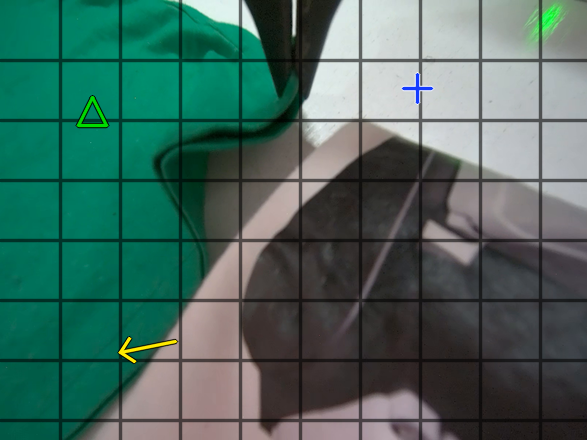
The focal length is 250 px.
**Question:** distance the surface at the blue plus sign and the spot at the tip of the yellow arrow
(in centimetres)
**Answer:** 15.4

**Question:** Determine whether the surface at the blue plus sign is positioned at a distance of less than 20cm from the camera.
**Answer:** yes

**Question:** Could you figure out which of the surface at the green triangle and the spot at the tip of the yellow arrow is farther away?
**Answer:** surface at the green triangle

